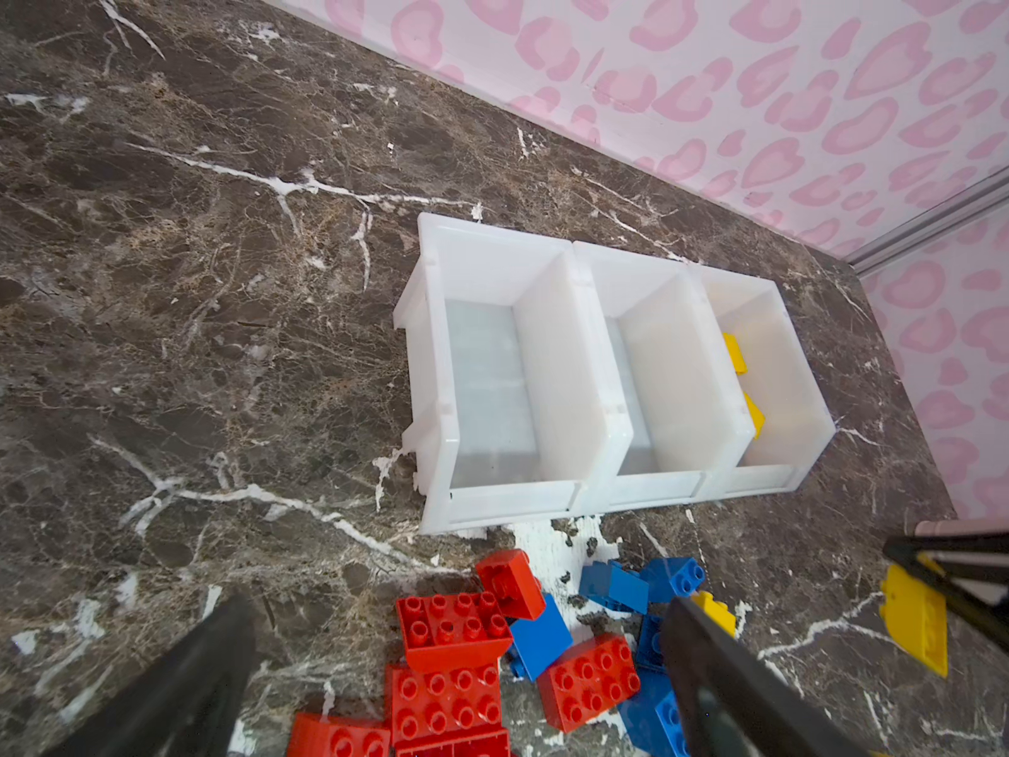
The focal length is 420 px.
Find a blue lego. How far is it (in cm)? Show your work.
Pixel: (542, 637)
Edge pixels: (511, 663), (561, 615)
Apparent size = √((561 − 511)² + (663 − 615)²) = 69 px
Real size ≈ 4.2 cm
Depth = focal length × real size ÷ apparent size = 420 × 4.2 ÷ 69 = 25.6 cm
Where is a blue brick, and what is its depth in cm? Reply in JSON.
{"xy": [673, 576], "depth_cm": 29.6}
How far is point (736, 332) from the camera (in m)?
0.42
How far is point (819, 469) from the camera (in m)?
0.47
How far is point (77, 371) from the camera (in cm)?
23.7
